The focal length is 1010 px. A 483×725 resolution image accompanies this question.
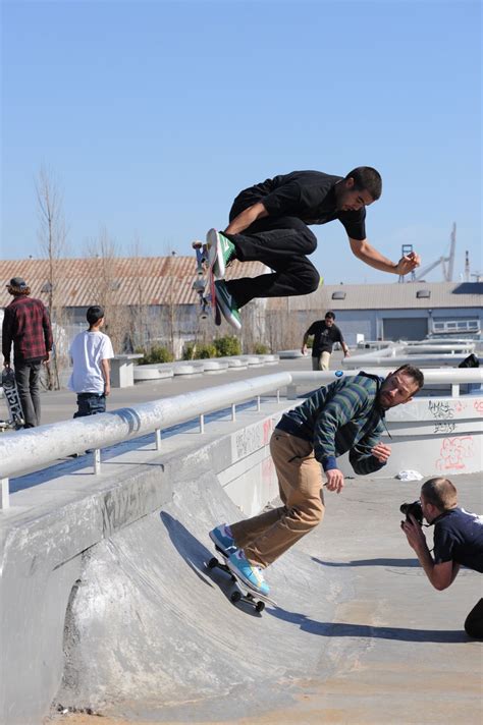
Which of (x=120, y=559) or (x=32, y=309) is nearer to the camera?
(x=120, y=559)

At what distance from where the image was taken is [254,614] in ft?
20.6

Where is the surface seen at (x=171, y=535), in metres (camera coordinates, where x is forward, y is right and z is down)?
(6.25, -0.43, 1.07)

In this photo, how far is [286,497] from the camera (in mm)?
6809

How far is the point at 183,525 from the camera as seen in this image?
21.7 feet

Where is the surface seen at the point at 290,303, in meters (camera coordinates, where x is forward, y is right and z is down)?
(64.81, 3.17, -3.76)

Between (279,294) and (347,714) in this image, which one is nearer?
(347,714)

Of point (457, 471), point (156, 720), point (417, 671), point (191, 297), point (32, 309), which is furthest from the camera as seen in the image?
point (191, 297)

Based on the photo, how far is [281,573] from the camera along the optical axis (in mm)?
7445

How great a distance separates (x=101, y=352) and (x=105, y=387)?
0.36 meters

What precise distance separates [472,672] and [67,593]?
2345mm

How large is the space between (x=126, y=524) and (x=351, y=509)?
6090mm

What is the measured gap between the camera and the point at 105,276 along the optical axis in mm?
35219

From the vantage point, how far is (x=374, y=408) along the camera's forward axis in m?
6.67

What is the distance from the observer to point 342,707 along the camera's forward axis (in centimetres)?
493

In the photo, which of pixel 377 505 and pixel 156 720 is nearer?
pixel 156 720

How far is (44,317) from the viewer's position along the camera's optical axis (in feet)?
37.8

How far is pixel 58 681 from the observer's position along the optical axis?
4.59m

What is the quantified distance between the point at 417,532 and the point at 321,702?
5.47 ft

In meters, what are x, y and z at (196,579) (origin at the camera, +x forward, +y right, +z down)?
(6.16, -0.28, 1.33)

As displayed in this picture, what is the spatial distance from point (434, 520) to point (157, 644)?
2.19 meters

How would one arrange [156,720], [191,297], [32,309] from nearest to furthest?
[156,720]
[32,309]
[191,297]

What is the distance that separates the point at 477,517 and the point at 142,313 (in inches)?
1350
